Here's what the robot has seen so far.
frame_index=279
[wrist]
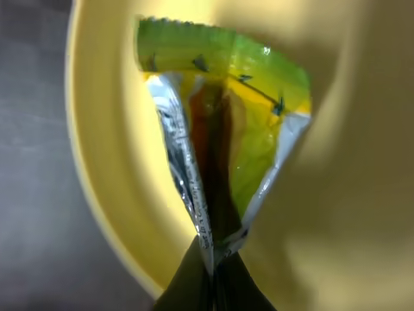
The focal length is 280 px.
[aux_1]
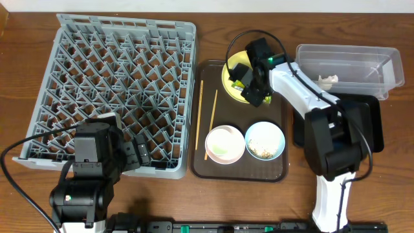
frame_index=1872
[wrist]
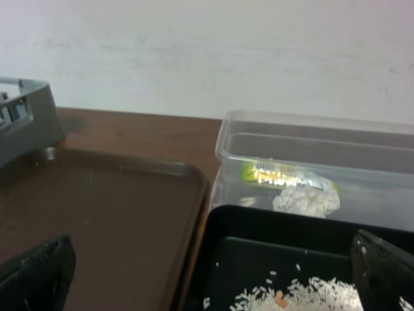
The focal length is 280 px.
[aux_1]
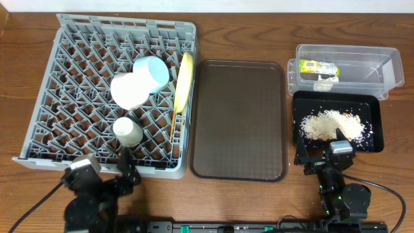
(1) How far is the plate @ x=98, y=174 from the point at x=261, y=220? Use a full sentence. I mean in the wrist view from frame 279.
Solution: The vector from the plate @ x=98, y=174 to the point at x=261, y=220 has a length of 7.0 cm.
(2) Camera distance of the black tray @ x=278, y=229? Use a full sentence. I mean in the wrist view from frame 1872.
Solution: Seen from the camera, the black tray @ x=278, y=229 lies at a depth of 31.0 cm.
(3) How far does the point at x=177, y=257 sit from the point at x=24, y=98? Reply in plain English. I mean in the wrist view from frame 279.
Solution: Straight-line distance, the point at x=24, y=98 to the point at x=177, y=257: 8.8 cm.
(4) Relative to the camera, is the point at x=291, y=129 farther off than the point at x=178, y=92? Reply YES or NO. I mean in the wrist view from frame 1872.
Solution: NO
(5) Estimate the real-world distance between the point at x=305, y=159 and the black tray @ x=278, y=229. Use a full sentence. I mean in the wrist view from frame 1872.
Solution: The vector from the point at x=305, y=159 to the black tray @ x=278, y=229 has a length of 12.7 cm.
